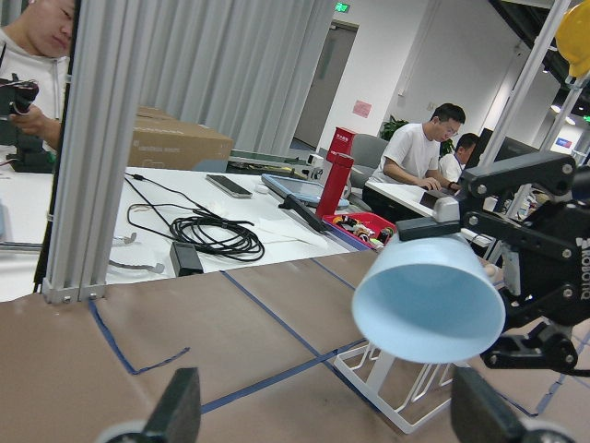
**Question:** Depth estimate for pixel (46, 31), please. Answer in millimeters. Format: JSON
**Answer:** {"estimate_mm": 1254}

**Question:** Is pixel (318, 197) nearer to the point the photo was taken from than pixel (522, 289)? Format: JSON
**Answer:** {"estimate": false}

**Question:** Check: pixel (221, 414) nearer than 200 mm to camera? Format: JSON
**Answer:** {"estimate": false}

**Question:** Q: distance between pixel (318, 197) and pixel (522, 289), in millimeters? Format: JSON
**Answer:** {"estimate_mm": 1244}

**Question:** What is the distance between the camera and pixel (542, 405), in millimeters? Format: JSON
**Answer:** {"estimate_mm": 681}

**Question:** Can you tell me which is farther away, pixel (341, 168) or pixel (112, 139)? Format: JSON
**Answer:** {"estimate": "pixel (341, 168)"}

